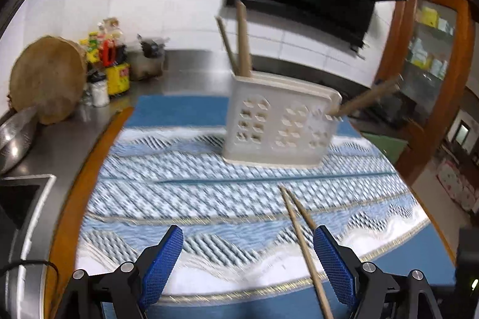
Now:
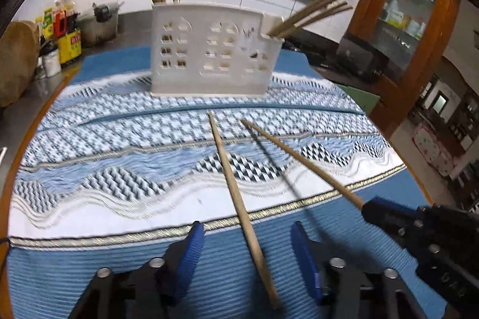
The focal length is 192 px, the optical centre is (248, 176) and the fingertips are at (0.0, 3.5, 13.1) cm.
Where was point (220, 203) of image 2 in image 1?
[298, 268]
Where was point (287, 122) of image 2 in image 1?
[339, 192]
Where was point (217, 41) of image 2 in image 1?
[290, 121]
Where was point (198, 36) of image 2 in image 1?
[274, 114]
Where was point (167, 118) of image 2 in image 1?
[245, 188]
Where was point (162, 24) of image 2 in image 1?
[243, 100]
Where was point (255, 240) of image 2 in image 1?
[324, 295]
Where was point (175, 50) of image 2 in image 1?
[252, 125]
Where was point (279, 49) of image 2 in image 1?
[337, 127]
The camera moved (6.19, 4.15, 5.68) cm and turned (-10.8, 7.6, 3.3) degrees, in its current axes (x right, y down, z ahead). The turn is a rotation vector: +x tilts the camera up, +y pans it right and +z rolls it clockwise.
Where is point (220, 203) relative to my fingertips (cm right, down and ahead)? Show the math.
In image 1: (298, 268)
Lens distortion: too large to triangulate
Depth by eye: about 17.2 cm
Right of the camera = (x - centre x) * depth / focal length = (220 - 248) * 17.2 / 192 = -2.5 cm
Down from the camera = (y - centre y) * depth / focal length = (203 - 176) * 17.2 / 192 = 2.4 cm
From the fingertips = (right, down, depth) - fingertips = (-2.5, 2.4, 17.2) - (0.0, 3.5, 13.1) = (-2.5, -1.1, 4.1) cm
Between the fingers? no
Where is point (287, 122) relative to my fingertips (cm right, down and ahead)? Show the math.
In image 1: (339, 192)
Lens distortion: too large to triangulate
Depth by eye: about 28.0 cm
Right of the camera: about 6.0 cm
Down from the camera: about -8.3 cm
From the fingertips = (right, down, depth) - fingertips = (6.0, -8.3, 28.0) - (0.0, 3.5, 13.1) = (6.0, -11.8, 14.9) cm
Between the fingers? no
